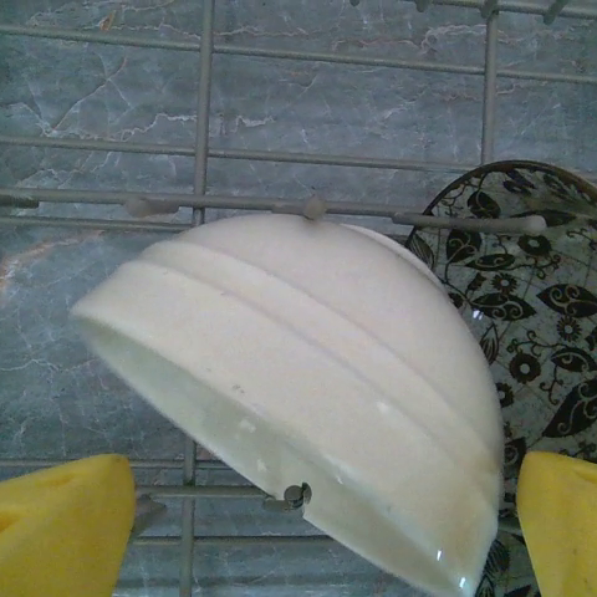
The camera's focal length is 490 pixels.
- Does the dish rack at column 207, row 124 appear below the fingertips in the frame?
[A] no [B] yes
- A
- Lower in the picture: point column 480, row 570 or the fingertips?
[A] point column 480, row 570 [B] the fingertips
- A
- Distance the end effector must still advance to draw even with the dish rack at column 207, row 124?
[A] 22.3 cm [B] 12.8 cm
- B
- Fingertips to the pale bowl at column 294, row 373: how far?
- 2.3 cm
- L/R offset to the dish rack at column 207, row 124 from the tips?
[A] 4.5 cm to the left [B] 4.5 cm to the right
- A
